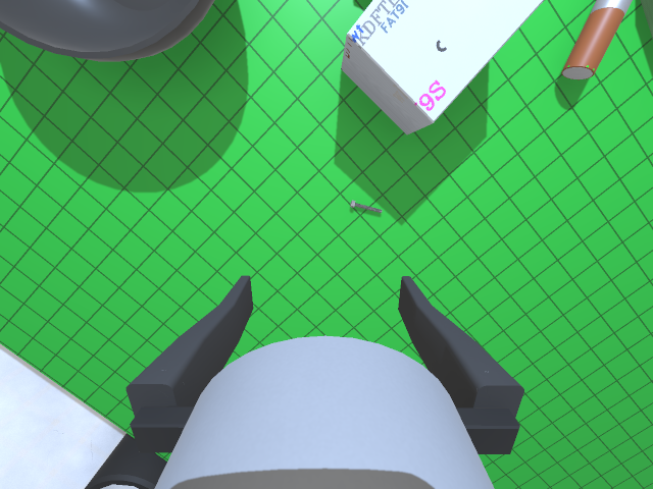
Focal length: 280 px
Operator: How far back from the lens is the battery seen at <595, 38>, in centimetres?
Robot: 18.0 cm
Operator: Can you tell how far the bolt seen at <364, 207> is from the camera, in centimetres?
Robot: 21.9 cm
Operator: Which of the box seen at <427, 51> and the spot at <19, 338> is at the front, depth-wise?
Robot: the box seen at <427, 51>
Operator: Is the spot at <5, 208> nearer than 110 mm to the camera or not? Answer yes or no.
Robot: no
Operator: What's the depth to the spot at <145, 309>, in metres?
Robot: 0.242 m
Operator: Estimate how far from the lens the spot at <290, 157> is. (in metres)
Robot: 0.212 m
